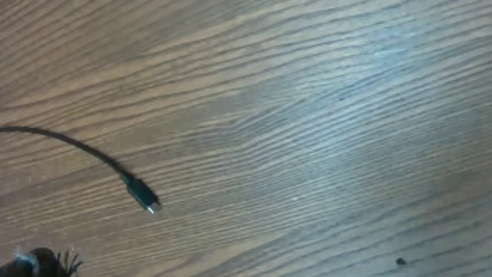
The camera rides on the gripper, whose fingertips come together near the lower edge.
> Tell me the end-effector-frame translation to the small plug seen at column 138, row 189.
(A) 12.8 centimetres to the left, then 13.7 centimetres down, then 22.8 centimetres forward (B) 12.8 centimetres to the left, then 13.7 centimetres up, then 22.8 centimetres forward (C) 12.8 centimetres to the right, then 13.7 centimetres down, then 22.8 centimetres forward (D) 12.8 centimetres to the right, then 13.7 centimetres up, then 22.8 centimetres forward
(A) 12.8 centimetres to the left, then 13.7 centimetres down, then 22.8 centimetres forward
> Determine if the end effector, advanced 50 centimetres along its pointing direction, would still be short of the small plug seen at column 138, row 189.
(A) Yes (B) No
(B) No
